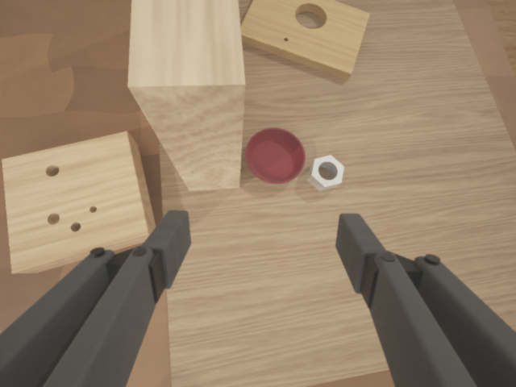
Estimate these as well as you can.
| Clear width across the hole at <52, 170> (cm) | 0.9 |
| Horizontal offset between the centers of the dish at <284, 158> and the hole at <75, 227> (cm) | 15.7 |
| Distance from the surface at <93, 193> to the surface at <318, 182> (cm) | 17.2 |
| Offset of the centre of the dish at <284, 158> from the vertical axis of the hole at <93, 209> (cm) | 14.4 |
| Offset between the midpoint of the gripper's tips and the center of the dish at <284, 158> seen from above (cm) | 7.6 |
